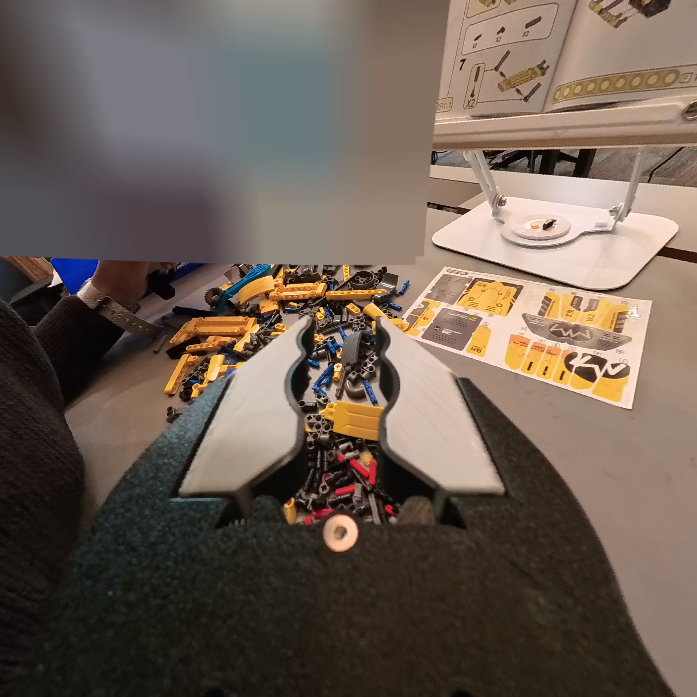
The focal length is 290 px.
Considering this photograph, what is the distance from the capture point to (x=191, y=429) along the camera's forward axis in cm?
7.6

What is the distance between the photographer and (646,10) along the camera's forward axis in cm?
17.9

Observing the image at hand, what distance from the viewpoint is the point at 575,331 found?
0.26m

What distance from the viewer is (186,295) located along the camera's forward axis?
458 millimetres

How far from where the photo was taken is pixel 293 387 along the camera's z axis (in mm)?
96

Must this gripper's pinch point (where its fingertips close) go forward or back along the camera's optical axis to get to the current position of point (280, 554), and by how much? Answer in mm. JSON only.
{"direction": "back", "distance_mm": 103}

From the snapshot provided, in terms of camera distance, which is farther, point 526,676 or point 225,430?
point 225,430

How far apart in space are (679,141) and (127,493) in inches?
13.50

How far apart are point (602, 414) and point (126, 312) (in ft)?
1.59

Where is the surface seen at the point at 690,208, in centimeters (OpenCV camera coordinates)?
(40.0, -16.3, 34.2)

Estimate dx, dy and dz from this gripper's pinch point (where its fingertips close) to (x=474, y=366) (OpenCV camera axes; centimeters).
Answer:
(10.8, 3.0, 9.9)

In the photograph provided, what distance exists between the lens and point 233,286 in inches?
15.82

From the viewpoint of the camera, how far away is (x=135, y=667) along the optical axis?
0.126 feet

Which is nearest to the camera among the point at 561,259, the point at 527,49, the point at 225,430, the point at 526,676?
the point at 526,676

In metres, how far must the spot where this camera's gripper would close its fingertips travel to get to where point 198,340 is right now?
0.28

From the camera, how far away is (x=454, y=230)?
41.6 cm

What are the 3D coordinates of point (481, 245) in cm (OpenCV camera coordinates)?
(17.1, -13.1, 37.5)

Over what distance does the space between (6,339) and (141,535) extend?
0.28 m

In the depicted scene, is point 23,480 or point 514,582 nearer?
point 514,582

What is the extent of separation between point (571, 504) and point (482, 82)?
33.1cm

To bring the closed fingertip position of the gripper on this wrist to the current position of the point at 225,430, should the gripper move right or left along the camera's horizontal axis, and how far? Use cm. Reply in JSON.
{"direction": "left", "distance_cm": 3.2}

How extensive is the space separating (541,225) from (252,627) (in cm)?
44.7

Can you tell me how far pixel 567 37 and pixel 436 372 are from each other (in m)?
0.28

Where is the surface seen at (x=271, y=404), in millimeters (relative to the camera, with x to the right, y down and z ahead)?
(-22, 16, 84)

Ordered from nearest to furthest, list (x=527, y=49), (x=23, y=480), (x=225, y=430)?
(x=225, y=430)
(x=23, y=480)
(x=527, y=49)

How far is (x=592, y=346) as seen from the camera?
241 mm

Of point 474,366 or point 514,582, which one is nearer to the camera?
point 514,582
